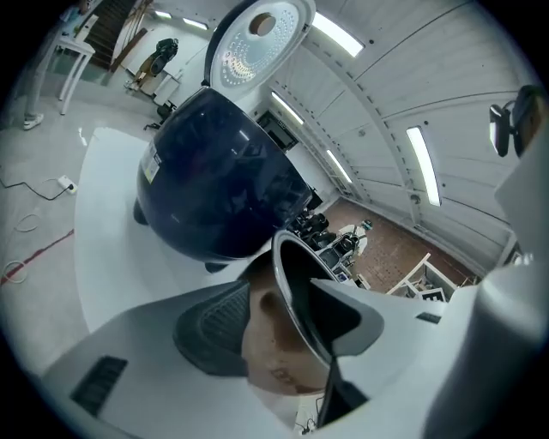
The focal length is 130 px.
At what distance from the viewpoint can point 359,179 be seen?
3608 mm

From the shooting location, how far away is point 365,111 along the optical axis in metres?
1.396

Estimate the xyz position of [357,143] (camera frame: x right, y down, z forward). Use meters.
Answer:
(1.845, -1.746, 2.497)

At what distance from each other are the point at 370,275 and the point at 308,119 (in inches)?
170.14

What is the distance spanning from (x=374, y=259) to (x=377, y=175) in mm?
2090

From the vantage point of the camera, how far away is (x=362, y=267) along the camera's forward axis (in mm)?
2672

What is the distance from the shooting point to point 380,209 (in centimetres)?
331.4

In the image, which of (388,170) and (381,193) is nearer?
(388,170)

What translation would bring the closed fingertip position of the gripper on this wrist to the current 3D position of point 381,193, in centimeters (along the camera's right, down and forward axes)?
(292.8, -76.5, 297.3)

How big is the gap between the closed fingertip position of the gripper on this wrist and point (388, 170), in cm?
338.1

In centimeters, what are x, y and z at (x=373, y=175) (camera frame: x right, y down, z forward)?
(251.9, -113.7, 287.4)

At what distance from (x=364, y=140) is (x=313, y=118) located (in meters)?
1.671

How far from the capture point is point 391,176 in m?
2.256

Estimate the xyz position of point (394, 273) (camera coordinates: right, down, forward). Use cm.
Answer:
(239.2, 115.2, 201.1)

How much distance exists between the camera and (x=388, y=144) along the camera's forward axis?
1563 millimetres

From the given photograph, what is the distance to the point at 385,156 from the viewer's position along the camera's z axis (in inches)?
79.33

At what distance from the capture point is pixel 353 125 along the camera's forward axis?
212.0 cm

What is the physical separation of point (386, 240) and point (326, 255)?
204.0 cm

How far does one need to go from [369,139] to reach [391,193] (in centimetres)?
153.3

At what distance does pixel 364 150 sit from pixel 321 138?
52.83 inches

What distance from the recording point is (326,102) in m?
2.143
